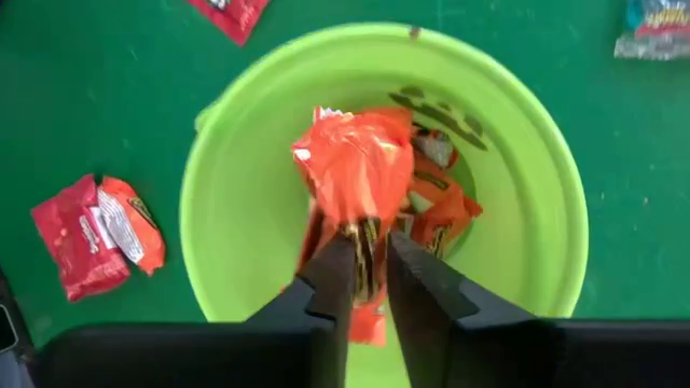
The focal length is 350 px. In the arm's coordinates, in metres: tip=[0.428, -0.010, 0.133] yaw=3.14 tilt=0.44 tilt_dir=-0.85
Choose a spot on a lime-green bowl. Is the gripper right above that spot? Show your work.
Lime-green bowl: pixel (358, 66)
Going straight down, the gripper lands at: (412, 219)
Gap right in the image ~ -0.015 m
Gap up in the image ~ 0.069 m
Image right, in the arm's axes = (cos(yaw), sin(yaw)) = (cos(3.14), sin(3.14)) = (-1.000, 0.002)
Image up, in the arm's axes = (-sin(yaw), cos(yaw)) = (-0.002, -1.000)
Move = gap right * image right + gap up * image up = -0.015 * (-1.000, 0.002) + 0.069 * (-0.002, -1.000) = (0.015, -0.069) m
Goal = tip + move = (0.428, -0.010) + (0.015, -0.069) = (0.443, -0.079) m
Distance to move = sqrt(0.015**2 + (-0.069)**2) = 0.071 m
Lined up (within 0.02 m)? 0.071 >= 0.02, so no
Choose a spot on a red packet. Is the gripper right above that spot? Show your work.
Red packet: pixel (68, 219)
Going straight down, the gripper lands at: (412, 219)
Gap right in the image ~ -0.284 m
Gap up in the image ~ -0.009 m
Image right, in the arm's axes = (cos(yaw), sin(yaw)) = (cos(3.14), sin(3.14)) = (-1.000, 0.002)
Image up, in the arm's axes = (-sin(yaw), cos(yaw)) = (-0.002, -1.000)
Move = gap right * image right + gap up * image up = -0.284 * (-1.000, 0.002) + (-0.009) * (-0.002, -1.000) = (0.284, 0.008) m
Goal = tip + move = (0.428, -0.010) + (0.284, 0.008) = (0.712, -0.002) m
Distance to move = sqrt(0.284**2 + 0.008**2) = 0.284 m
Lined up (within 0.02 m)? 0.284 >= 0.02, so no
